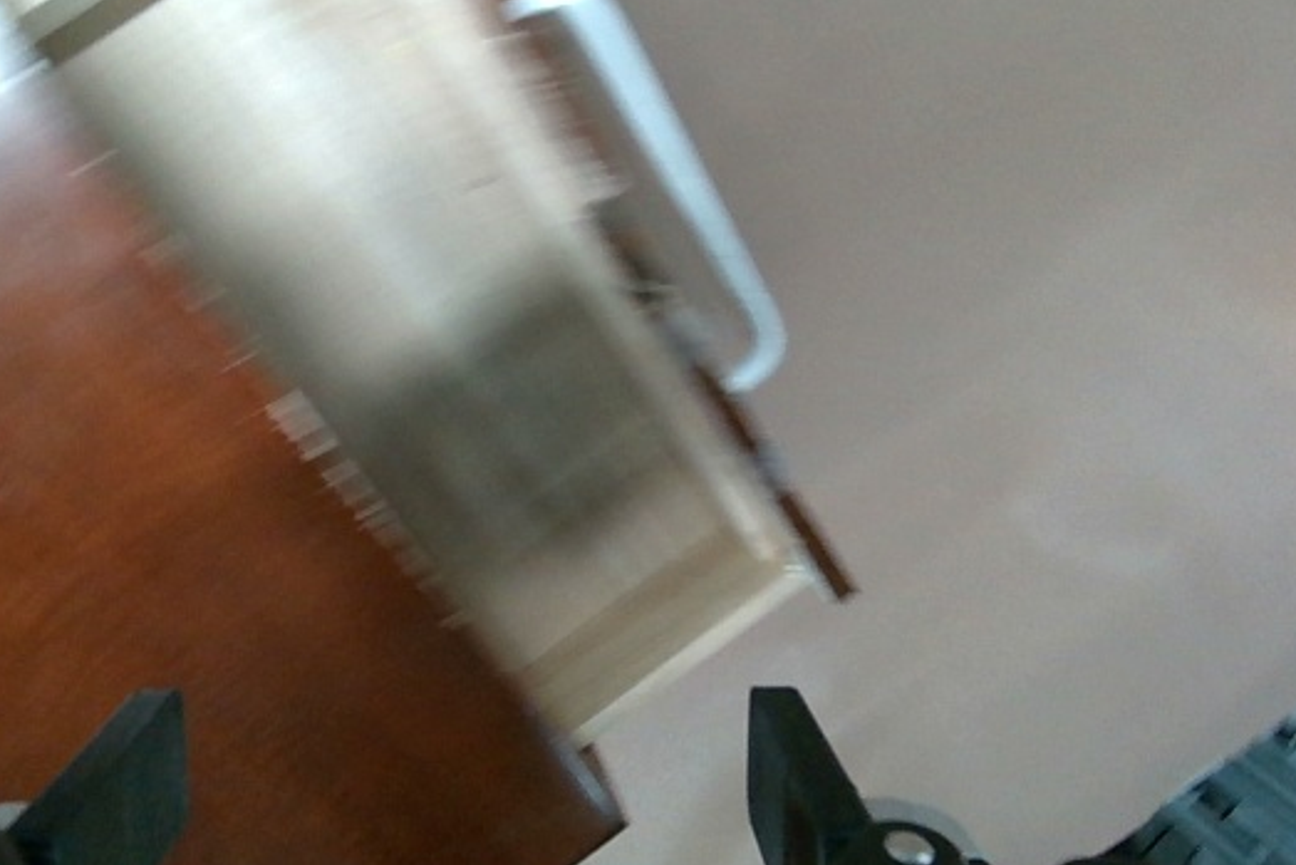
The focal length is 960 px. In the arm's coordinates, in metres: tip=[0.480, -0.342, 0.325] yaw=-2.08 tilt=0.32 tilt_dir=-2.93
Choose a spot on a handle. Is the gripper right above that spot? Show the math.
Handle: pixel (578, 3)
Going straight down, the gripper lands at: (378, 338)
Error right in the image ≈ 0.078 m
Error up in the image ≈ 0.119 m
Image right, in the arm's axes = (cos(yaw), sin(yaw)) = (cos(-2.08), sin(-2.08)) = (-0.487, -0.873)
Image up, in the arm's axes = (-sin(yaw), cos(yaw)) = (0.873, -0.487)
Move = error right × image right + error up × image up = 0.078 × (-0.487, -0.873) + 0.119 × (0.873, -0.487) = (0.066, -0.126) m
Target = tip + move = (0.480, -0.342) + (0.066, -0.126) = (0.546, -0.468) m
Distance to move = √(0.066² + (-0.126)²) = 0.142 m
Lined up (within 0.02 m)? 0.142 ≥ 0.02, so no
